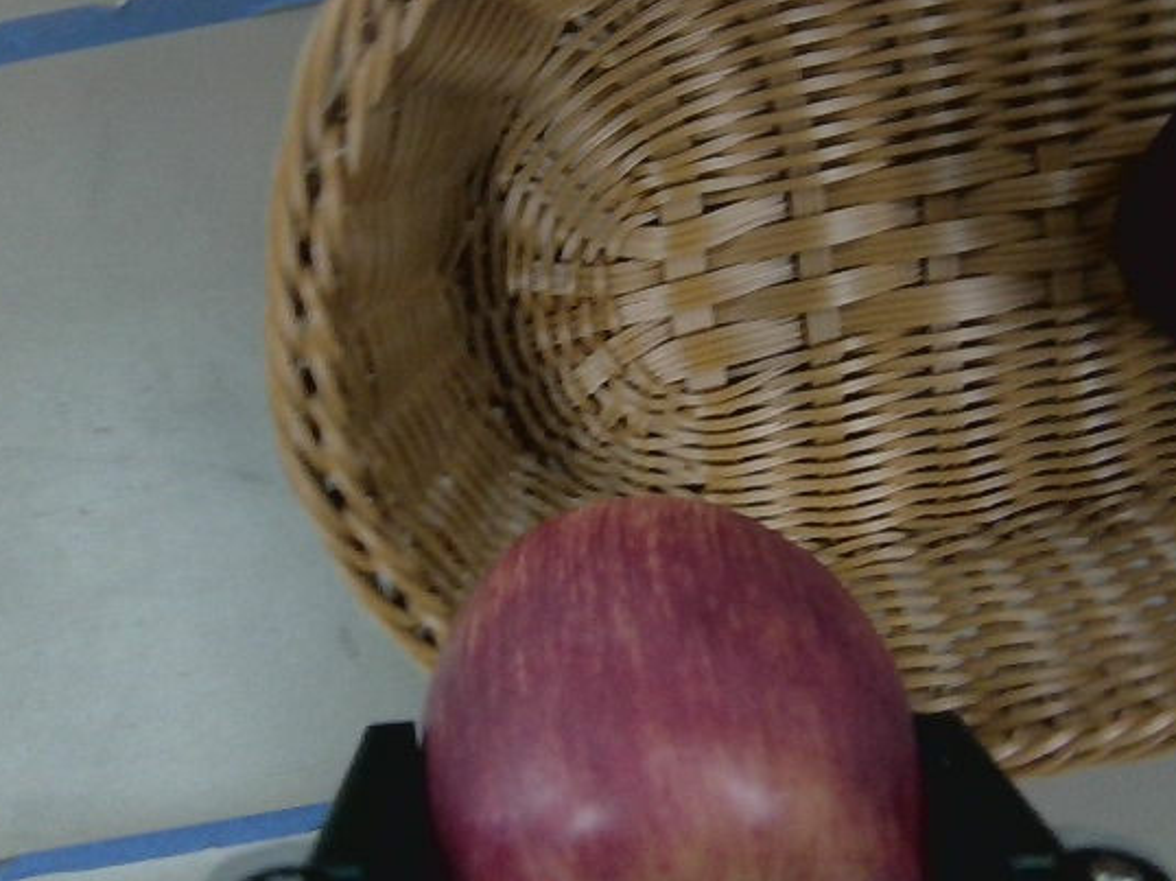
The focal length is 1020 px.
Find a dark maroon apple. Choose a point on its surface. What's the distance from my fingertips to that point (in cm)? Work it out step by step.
Where the fingertips would meet: pixel (658, 759), depth ≈ 16.0 cm
Dark maroon apple: pixel (669, 726), depth ≈ 11.8 cm
Forward = object depth - fingertip depth = 11.8 - 16.0 = -4.2 cm
Right of the fingertips ≈ -0.2 cm
Down from the fingertips ≈ -1.9 cm
Straight-line distance = √(forward² + right² + down²) = √((-4.2)² + (-0.2)² + (-1.9)²) = 4.6 cm
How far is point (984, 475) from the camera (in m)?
0.288
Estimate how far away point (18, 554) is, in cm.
29.1
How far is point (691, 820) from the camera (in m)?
0.113
